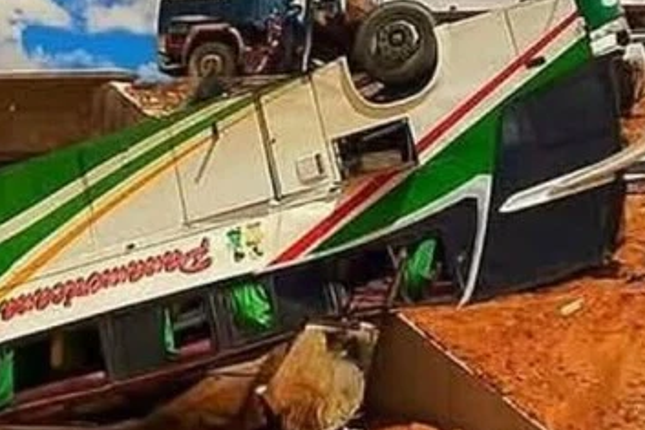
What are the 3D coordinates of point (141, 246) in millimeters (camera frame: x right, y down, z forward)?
(-1806, 312, 14181)

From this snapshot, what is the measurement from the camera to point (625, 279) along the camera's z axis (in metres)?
14.1

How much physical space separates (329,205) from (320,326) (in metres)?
1.32

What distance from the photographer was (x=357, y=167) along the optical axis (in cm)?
1435

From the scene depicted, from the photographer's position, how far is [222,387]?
1378 cm

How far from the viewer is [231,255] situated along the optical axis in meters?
14.0

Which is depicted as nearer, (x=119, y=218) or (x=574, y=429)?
(x=574, y=429)

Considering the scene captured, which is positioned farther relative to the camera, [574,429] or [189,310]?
[189,310]

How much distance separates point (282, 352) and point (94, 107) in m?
10.5

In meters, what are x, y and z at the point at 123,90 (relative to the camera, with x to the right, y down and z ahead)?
(-3.15, -1.97, 22.43)

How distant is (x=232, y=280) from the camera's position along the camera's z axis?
45.6 feet

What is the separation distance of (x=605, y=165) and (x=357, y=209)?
2511 millimetres

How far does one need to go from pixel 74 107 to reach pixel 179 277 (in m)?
10.1

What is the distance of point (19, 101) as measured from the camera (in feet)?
78.3

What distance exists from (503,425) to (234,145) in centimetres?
418

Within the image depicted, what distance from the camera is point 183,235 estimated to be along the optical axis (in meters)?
14.2

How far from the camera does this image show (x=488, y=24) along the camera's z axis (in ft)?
48.0

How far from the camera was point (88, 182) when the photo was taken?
14.6 metres

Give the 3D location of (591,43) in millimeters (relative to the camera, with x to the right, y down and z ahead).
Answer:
(2687, -1727, 14571)

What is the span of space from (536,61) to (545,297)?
7.76ft
